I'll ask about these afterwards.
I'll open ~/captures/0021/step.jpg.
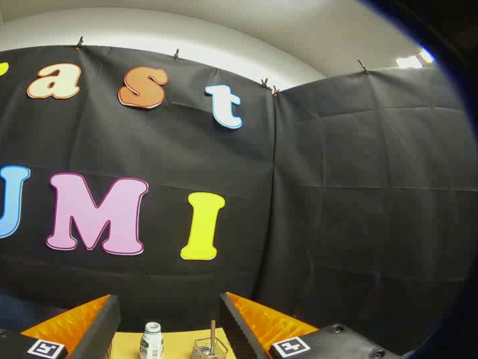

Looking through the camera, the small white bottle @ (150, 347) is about 32.2 centimetres away.
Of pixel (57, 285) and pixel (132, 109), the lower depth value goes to pixel (57, 285).
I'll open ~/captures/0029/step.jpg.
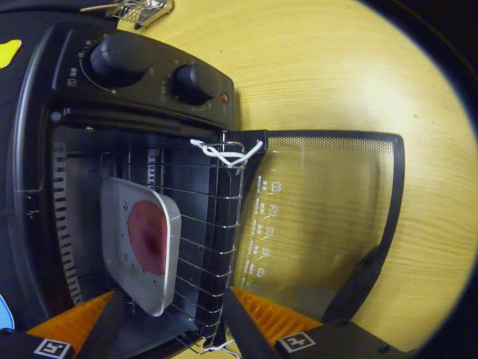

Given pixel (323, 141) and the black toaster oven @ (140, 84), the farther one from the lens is pixel (323, 141).
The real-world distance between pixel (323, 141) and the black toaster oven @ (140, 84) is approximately 15.3 centimetres.
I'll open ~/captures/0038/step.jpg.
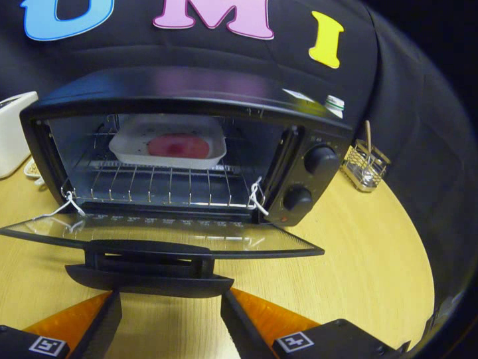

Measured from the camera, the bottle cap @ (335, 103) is 37.8 centimetres away.
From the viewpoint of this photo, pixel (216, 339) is 15.4 centimetres away.
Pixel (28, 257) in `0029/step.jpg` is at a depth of 6.4 centimetres.
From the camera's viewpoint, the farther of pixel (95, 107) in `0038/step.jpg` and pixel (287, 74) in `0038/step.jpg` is pixel (287, 74) in `0038/step.jpg`.
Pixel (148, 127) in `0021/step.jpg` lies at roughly 80.7 centimetres from the camera.
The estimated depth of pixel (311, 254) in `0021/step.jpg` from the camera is 90.2 centimetres.
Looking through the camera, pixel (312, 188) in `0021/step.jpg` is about 101.6 centimetres away.
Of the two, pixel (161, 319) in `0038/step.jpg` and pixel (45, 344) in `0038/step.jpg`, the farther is pixel (161, 319) in `0038/step.jpg`.
